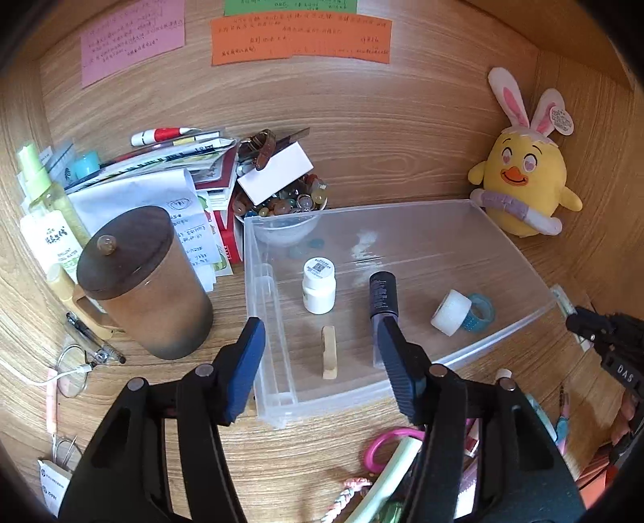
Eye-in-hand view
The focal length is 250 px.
Q: Find the distance between the wooden clip at pixel (329, 352) and the white bottle at pixel (319, 286). In centimeters, please. A rough figure will do. Answer in JSON.
A: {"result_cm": 5}
Q: Distance, the dark tube at pixel (382, 298) to the spot at (190, 327)? In centimeters, please. A rough figure will do. Answer in JSON.
A: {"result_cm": 17}
Q: Which is nearer to the camera, would you say: the wooden clip at pixel (329, 352) or the spot at (369, 334)? Answer in JSON.
A: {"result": "wooden clip at pixel (329, 352)"}
Q: I want the one farther from the camera, the spot at (490, 287) or the spot at (125, 346). Answer in JSON.
A: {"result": "spot at (490, 287)"}
Q: At what distance from the camera does the dark tube at pixel (382, 298) appear? In centimeters, please. A rough figure will do. Answer in JSON.
A: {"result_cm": 21}
Q: Can you tell me whether the spot at (177, 169) or the spot at (321, 68) is closer to the camera? Answer in JSON.
A: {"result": "spot at (177, 169)"}
